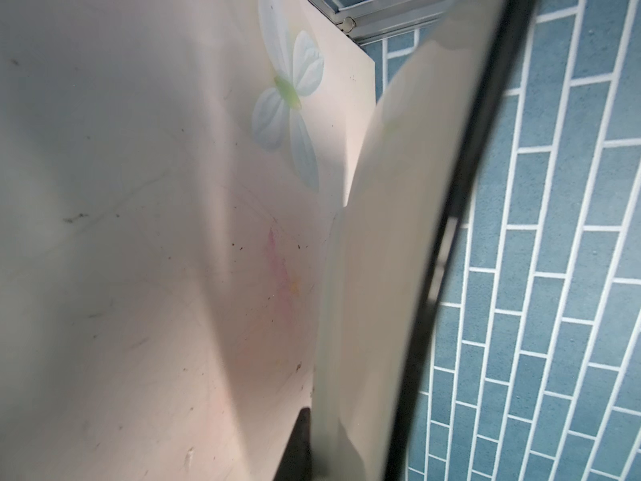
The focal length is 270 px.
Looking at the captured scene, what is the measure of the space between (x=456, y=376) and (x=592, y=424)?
0.20 metres

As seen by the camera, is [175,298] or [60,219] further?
[175,298]

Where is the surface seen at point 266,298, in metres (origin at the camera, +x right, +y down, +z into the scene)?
(-0.035, 0.036, 0.173)

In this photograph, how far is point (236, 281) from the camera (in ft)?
0.49

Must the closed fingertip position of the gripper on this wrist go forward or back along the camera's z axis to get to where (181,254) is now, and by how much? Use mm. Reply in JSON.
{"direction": "forward", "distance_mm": 31}

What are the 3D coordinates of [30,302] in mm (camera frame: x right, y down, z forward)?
(-82, 16, 78)

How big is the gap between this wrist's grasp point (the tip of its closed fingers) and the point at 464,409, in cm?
51.9

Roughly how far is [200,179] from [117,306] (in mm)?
60

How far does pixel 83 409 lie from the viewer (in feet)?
0.29

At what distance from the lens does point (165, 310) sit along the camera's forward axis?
0.372ft

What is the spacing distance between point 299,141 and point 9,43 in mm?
144

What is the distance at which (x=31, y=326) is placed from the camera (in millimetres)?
78

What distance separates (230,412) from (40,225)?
119 mm

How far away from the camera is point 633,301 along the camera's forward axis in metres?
0.33

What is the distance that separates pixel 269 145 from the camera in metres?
0.17

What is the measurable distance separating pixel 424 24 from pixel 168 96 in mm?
361

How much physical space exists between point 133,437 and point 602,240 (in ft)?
1.59

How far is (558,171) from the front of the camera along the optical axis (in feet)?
1.08

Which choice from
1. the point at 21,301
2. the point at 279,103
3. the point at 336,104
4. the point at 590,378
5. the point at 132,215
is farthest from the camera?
the point at 590,378

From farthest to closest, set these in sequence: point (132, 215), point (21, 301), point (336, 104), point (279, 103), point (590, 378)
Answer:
point (590, 378), point (336, 104), point (279, 103), point (132, 215), point (21, 301)

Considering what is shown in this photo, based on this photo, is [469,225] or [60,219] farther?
[469,225]

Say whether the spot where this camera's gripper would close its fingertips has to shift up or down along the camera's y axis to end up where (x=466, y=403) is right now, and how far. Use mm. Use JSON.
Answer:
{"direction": "down", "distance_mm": 221}

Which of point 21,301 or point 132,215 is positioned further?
point 132,215

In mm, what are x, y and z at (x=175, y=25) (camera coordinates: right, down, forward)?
(-58, -81, 119)

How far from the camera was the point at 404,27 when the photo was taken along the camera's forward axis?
1.185 feet

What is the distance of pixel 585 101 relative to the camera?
0.995 ft

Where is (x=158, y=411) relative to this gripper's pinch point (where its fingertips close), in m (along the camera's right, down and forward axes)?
(-0.070, 0.009, 0.021)
